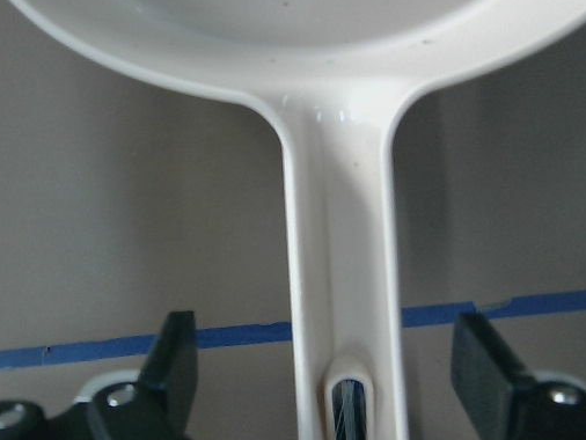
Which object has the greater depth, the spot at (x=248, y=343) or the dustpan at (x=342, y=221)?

spot at (x=248, y=343)

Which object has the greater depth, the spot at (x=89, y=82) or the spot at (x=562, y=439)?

spot at (x=89, y=82)

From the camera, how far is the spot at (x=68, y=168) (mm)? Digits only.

215

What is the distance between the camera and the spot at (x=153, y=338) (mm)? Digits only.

232

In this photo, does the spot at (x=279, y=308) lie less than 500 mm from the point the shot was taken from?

yes

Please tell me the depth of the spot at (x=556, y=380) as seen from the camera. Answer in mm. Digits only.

109

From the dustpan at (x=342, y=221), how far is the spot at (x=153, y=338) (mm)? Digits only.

121

